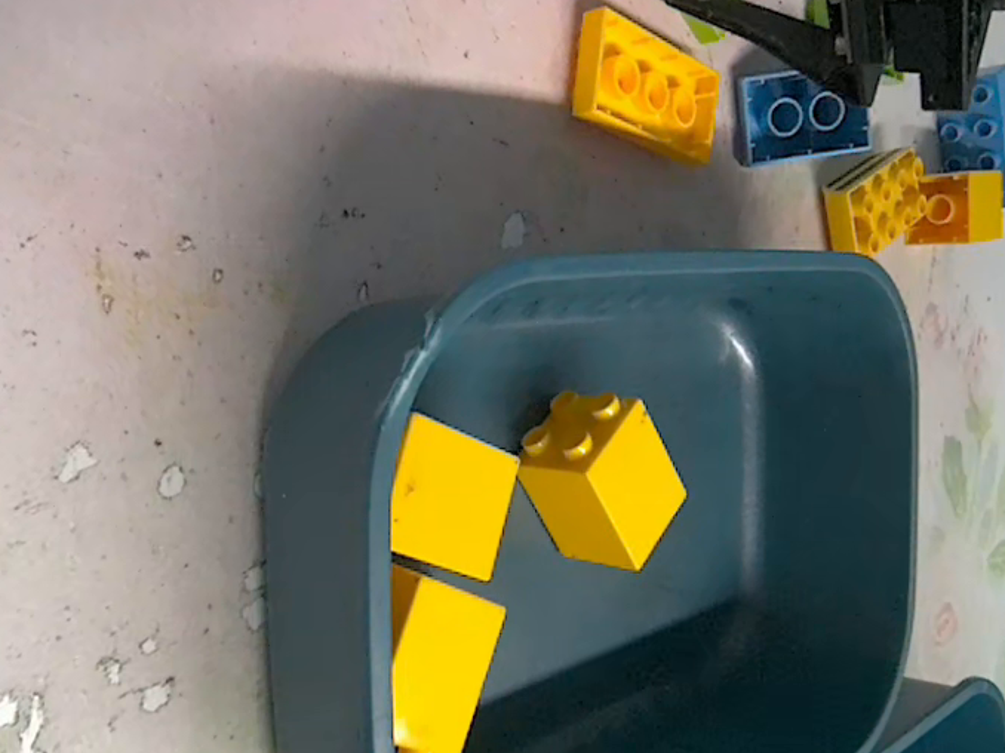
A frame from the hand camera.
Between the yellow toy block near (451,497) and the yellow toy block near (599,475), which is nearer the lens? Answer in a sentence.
That would be the yellow toy block near (451,497).
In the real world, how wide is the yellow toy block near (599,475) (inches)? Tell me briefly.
Best guess: 1.7 inches.
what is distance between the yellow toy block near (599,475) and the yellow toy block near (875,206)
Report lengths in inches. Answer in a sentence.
They're about 8.2 inches apart.
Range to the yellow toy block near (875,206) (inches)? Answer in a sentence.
Its depth is about 16.7 inches.
